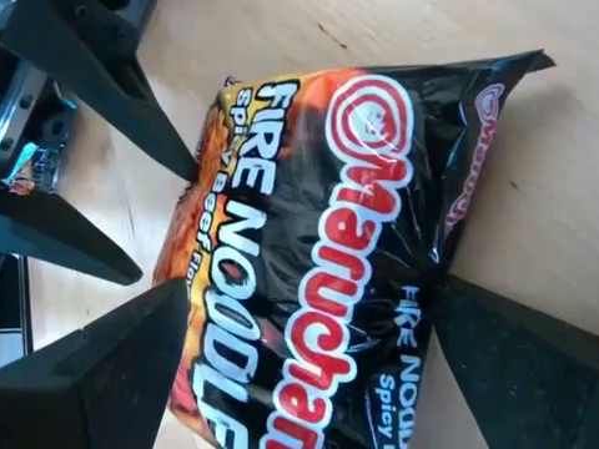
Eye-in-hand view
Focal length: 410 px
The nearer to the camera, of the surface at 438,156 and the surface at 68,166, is the surface at 438,156.
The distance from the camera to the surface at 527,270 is 3.7 inches.
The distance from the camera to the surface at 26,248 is 5.9 inches.
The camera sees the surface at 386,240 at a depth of 3.6 inches.
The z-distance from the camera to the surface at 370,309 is 3.6 inches.
